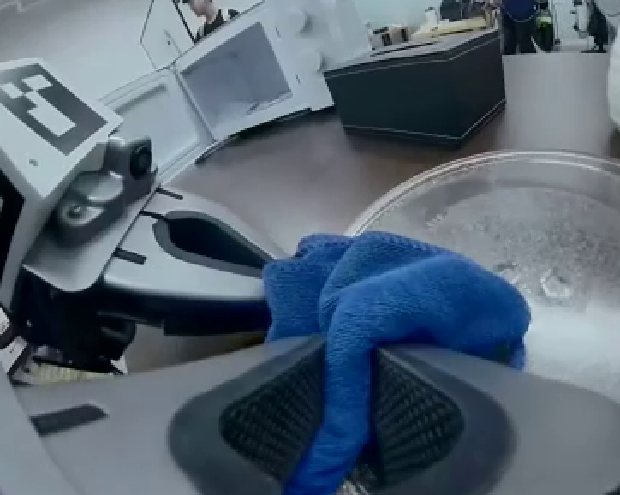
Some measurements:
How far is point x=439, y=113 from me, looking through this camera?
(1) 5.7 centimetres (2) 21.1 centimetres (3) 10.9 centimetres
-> (2)
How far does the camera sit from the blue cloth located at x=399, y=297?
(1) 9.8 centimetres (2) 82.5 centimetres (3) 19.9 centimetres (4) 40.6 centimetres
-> (1)
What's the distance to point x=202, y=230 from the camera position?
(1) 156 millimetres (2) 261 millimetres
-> (1)
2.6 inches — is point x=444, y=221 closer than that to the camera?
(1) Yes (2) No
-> (2)
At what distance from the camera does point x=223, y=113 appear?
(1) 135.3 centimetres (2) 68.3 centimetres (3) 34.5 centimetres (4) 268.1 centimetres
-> (2)
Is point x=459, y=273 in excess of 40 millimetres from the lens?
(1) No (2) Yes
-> (2)
